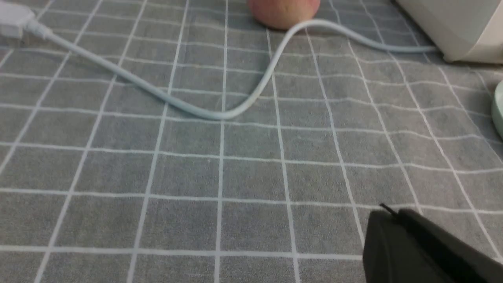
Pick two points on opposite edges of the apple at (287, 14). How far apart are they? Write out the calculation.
True size ≈ 6.8 cm
Edges: (253, 14), (314, 14)
Apparent size = 314 - 253 = 61 px
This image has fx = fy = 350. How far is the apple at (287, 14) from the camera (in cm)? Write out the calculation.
Depth = focal length · true size / apparent size = 350 · 6.8 / 61 = 39.0 cm
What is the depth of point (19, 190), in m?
0.205
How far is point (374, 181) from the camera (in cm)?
27.0
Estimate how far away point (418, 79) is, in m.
0.399
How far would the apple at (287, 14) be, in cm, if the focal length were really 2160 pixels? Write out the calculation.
Depth = focal length · true size / apparent size = 2160 · 6.8 / 61 = 240.8 cm
